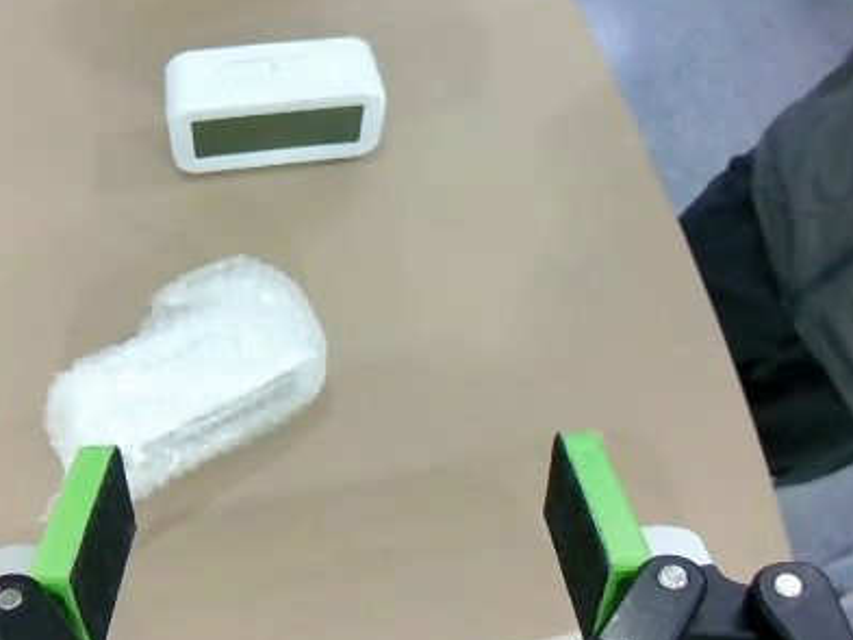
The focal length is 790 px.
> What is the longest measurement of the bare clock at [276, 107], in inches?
about 5.3in
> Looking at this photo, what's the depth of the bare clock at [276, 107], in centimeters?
about 47.3cm
